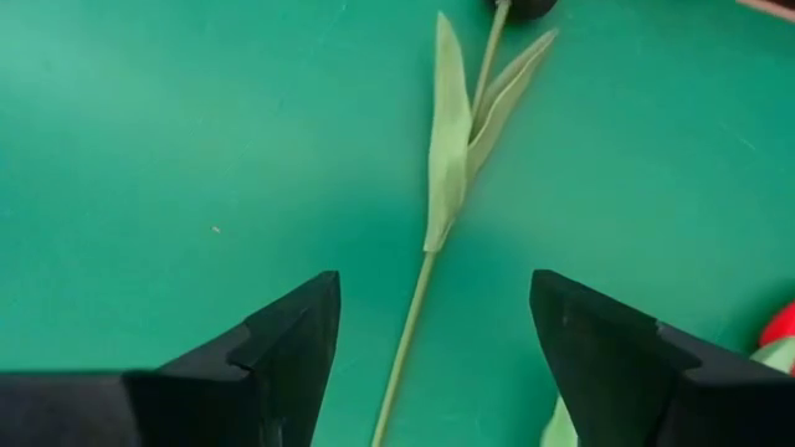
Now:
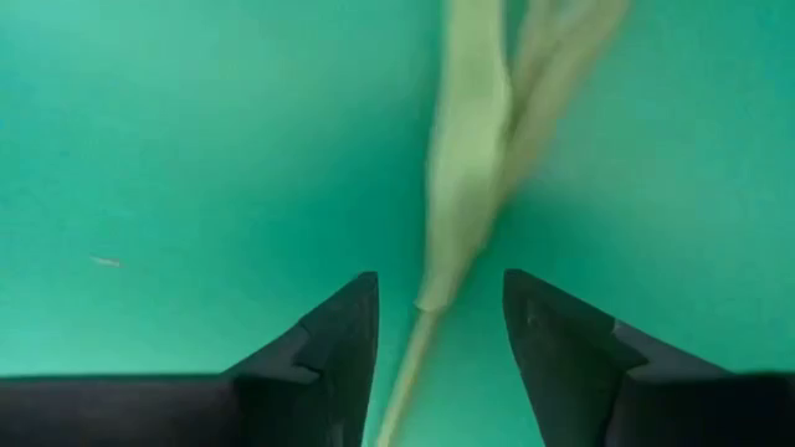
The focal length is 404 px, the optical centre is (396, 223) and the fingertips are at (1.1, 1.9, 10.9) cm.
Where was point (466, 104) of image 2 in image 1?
[447, 120]
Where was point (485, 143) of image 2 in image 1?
[460, 142]
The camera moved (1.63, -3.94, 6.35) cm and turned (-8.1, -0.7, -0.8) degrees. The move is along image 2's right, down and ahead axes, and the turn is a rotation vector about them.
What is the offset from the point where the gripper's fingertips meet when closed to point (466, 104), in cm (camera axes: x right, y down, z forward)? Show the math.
Match in image 1: (447, 120)
Lens distortion: small
With the camera's turn undone = (447, 120) rotated by (8.1, 0.7, 0.8) degrees = (457, 57)
Disparity in y = 57 - 104 = -47 px
Pixels from centre = 57 - 223 = -166 px
Depth = (focal length * move down - pixels from centre * move ahead) / disparity = (404 * (-3.94) - (-166) * 6.35) / (-47) = (-1591.76 - (-1054.1)) / (-47) = -537.66 / (-47) = 11.4 cm
Right of the camera = (x - centre x) * depth / focal length = (466 - 396) * 11.4 / 404 = 2.0 cm
Down from the camera = (y - centre y) * depth / focal length = (104 - 223) * 11.4 / 404 = -3.4 cm
Offset = (right, down, depth) - fingertips = (2.0, -3.4, 11.4) - (1.1, 1.9, 10.9) = (0.9, -5.3, 0.5) cm
Between the fingers? no
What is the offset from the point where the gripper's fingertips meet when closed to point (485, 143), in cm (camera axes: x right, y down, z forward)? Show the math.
Match in image 1: (460, 142)
Lens distortion: small
With the camera's turn undone = (460, 142) rotated by (8.1, 0.7, 0.8) degrees = (469, 81)
Disparity in y = 81 - 143 = -62 px
Pixels from centre = 81 - 223 = -142 px
Depth = (focal length * move down - pixels from centre * move ahead) / disparity = (404 * (-3.94) - (-142) * 6.35) / (-62) = (-1591.76 - (-901.7)) / (-62) = -690.06 / (-62) = 11.1 cm
Right of the camera = (x - centre x) * depth / focal length = (485 - 396) * 11.1 / 404 = 2.4 cm
Down from the camera = (y - centre y) * depth / focal length = (143 - 223) * 11.1 / 404 = -2.2 cm
Offset = (right, down, depth) - fingertips = (2.4, -2.2, 11.1) - (1.1, 1.9, 10.9) = (1.3, -4.1, 0.2) cm
Between the fingers? no
